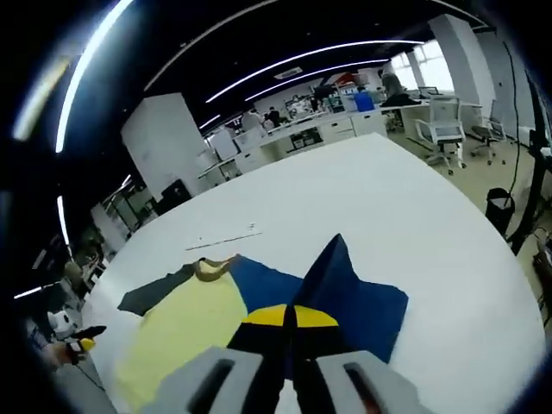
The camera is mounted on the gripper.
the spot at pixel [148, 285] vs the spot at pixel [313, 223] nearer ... the spot at pixel [313, 223]
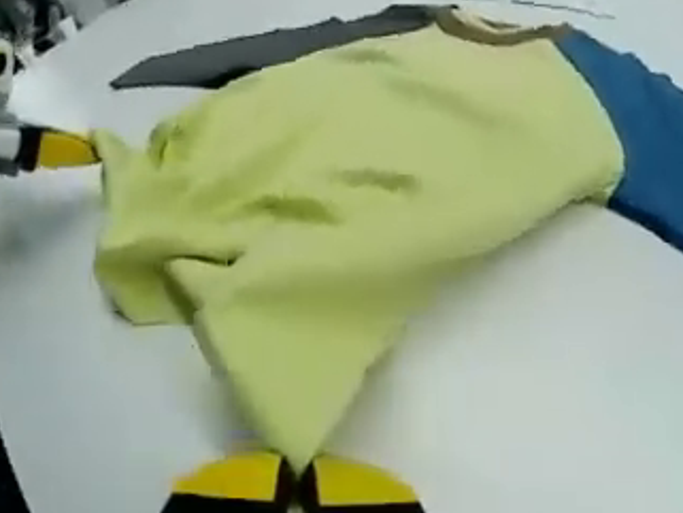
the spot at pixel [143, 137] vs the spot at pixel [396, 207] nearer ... the spot at pixel [396, 207]
